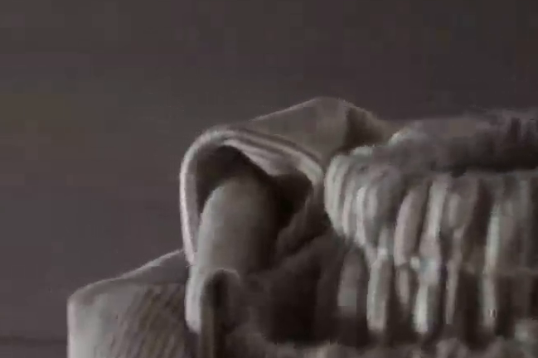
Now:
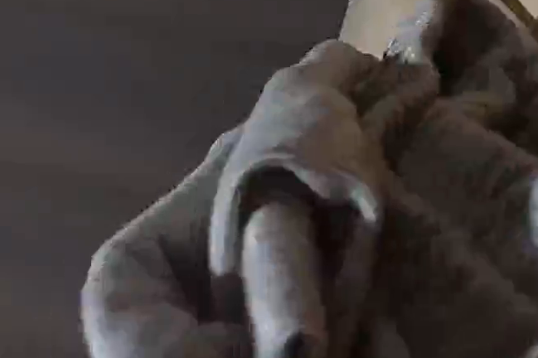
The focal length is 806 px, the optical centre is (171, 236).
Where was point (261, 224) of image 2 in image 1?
moved
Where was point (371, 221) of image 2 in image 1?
moved
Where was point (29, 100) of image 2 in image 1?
out of view
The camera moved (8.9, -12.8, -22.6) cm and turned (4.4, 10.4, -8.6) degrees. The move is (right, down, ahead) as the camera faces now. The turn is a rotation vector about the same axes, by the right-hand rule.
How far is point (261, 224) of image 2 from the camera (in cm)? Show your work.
Same point in image 1: it moved, so can't triangulate
Depth by eye ≈ 11.9 cm
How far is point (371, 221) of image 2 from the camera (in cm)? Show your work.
Same point in image 1: it moved, so can't triangulate
Depth by eye ≈ 12.0 cm
